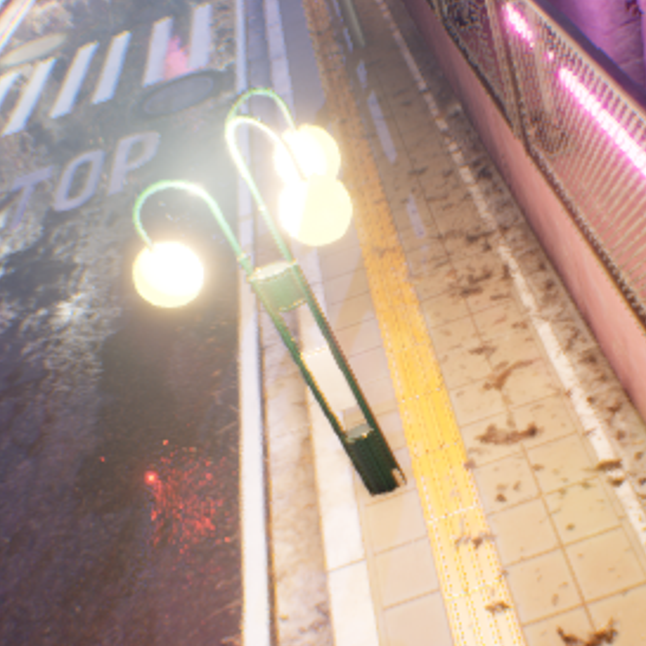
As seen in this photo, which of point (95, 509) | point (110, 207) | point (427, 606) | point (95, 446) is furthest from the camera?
point (110, 207)

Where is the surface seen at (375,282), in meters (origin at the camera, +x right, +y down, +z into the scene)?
(0.46, -0.31, 6.09)

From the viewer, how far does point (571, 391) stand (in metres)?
4.49

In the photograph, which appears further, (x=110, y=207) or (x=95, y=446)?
(x=110, y=207)

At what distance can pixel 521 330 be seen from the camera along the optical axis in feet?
16.6

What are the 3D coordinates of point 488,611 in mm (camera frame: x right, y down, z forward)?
(840, 1454, 3642)

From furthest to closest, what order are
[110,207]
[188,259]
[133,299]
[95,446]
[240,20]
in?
[240,20]
[110,207]
[133,299]
[95,446]
[188,259]

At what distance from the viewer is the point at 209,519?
5.17 m

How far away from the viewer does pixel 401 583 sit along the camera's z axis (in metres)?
3.98

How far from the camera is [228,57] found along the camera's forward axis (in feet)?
39.9

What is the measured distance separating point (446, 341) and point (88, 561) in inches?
110

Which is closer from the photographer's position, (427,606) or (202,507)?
(427,606)

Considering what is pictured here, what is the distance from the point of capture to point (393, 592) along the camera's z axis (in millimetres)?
3955

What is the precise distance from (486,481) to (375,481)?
25.6 inches

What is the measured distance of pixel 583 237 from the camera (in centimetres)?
378

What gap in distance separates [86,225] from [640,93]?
7.82 meters

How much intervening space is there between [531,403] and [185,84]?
29.4 feet

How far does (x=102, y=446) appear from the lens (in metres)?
6.18

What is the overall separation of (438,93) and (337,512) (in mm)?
5319

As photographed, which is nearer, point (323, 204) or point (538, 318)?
point (323, 204)

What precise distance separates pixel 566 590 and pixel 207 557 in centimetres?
236

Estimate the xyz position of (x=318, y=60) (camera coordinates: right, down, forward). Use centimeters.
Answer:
(3, -338, 1019)

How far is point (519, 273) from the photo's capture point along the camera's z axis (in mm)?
5528
